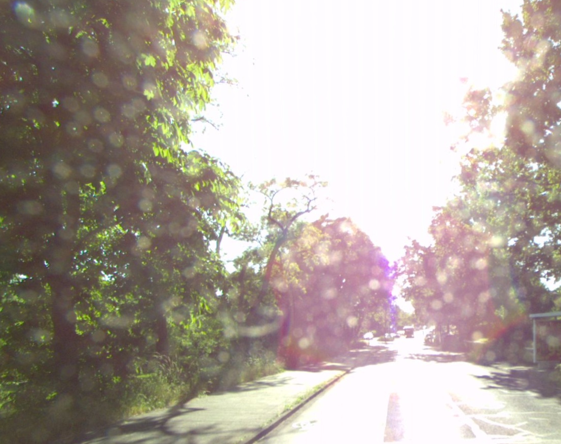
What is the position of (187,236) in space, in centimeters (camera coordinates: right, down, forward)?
(-153, 31, 904)

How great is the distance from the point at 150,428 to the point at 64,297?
3.40 m

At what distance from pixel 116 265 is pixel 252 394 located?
4.67 meters

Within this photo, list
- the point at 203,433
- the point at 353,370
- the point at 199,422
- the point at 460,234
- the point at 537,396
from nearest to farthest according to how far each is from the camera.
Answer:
the point at 203,433
the point at 199,422
the point at 537,396
the point at 353,370
the point at 460,234

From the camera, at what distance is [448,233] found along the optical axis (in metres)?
27.1

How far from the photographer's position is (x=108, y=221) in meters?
7.51

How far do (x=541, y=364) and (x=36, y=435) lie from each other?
696 inches

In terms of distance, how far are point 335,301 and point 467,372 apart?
2601 cm

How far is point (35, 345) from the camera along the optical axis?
11337 millimetres

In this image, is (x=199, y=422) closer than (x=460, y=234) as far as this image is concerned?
Yes

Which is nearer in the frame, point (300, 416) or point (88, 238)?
point (300, 416)

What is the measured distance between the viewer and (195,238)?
10.9 meters

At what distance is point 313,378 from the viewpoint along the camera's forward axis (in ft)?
55.9

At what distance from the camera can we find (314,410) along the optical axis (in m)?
10.0

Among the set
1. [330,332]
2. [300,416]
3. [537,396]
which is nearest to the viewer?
[300,416]

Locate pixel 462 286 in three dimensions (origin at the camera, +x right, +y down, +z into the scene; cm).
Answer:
(1739, 560, 4196)

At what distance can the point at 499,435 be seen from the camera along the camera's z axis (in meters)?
6.38

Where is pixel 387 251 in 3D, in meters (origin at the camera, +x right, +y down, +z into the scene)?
(12.07, 2.95, 51.29)

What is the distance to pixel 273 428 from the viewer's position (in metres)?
8.05

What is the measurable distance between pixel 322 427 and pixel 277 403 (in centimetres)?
309

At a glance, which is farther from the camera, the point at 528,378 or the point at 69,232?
the point at 528,378

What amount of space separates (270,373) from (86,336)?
7939 mm

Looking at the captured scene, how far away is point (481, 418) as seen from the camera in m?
7.80
